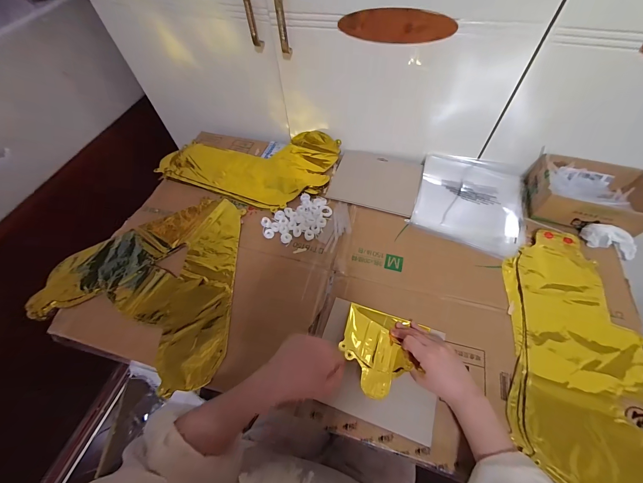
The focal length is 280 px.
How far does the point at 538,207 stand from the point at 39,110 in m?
1.279

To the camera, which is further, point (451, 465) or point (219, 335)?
point (219, 335)

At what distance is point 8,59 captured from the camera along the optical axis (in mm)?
693

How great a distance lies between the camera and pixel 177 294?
52.1 cm

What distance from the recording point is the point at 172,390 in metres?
0.439

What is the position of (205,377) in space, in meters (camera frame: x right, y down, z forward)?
(-0.186, 0.218, 0.449)

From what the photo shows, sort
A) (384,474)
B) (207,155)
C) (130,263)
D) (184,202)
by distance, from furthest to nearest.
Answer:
1. (207,155)
2. (184,202)
3. (130,263)
4. (384,474)

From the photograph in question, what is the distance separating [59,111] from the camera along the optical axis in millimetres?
848

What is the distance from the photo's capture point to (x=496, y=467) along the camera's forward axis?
13.02 inches

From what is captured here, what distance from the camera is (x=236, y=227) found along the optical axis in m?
0.599

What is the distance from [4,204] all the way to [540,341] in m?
1.246

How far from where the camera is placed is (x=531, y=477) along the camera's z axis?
0.321 m

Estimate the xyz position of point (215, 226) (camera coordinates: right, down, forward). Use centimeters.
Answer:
(-22.6, -3.1, 59.8)

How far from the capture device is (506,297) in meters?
0.498

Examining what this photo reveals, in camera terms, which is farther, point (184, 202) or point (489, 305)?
point (184, 202)

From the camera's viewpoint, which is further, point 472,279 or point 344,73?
point 344,73

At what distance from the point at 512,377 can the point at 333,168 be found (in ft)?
1.753

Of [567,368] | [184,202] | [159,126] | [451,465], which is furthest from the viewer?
[159,126]

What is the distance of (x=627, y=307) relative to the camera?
1.566 ft

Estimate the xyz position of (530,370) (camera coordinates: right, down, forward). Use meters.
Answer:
(0.325, 0.200, 0.436)

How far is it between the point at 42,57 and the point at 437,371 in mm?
1226

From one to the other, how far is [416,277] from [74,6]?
1232 millimetres

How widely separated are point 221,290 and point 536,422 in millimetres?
535
